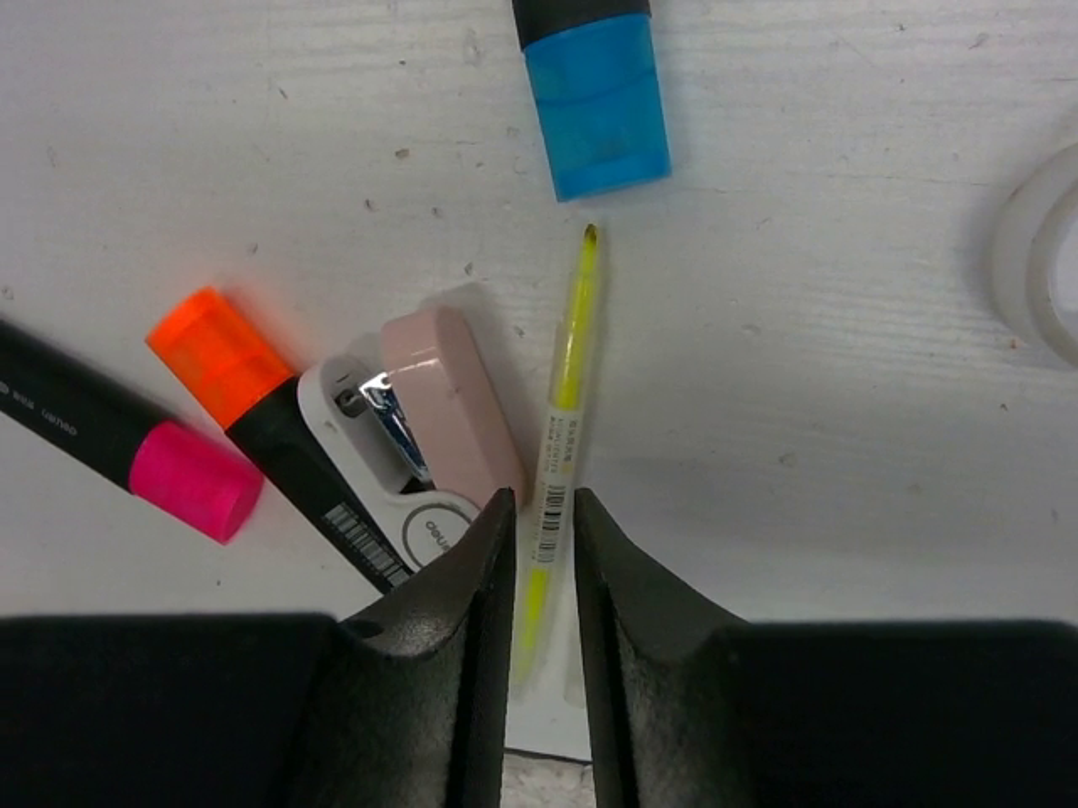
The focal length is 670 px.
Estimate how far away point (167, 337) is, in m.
0.174
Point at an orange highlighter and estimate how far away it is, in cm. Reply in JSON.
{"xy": [219, 354], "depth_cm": 17.3}
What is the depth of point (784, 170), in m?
0.147
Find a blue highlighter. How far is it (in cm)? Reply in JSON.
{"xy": [593, 93], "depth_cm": 13.5}
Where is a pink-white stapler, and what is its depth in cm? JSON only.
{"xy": [455, 404], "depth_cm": 15.7}
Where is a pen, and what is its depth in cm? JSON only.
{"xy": [570, 362], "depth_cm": 16.7}
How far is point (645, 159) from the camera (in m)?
0.140
